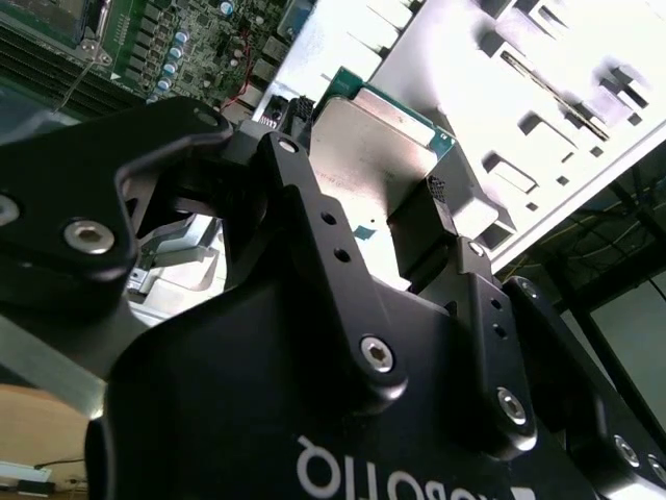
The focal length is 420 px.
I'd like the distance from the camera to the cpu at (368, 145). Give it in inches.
Close to 5.9 inches.
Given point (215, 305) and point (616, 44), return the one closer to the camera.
Point (215, 305) is the nearer one.
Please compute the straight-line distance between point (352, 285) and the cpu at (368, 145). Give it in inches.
roughly 3.3 inches
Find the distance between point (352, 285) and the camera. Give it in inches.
It's about 3.1 inches away.
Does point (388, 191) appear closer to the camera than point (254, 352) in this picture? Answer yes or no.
No.
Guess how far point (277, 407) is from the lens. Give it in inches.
I'd say 2.5 inches.
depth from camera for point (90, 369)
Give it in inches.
Estimated at 2.4 inches.
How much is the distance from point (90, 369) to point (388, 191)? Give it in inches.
Just about 4.8 inches.
